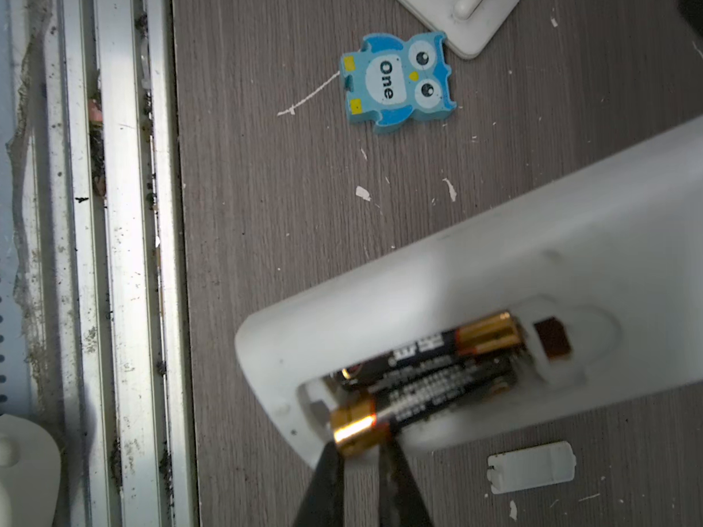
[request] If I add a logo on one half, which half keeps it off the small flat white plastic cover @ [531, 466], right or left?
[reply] left
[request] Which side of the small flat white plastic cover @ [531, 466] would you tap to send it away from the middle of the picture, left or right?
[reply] left
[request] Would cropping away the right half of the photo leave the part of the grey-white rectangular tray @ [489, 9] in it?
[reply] no
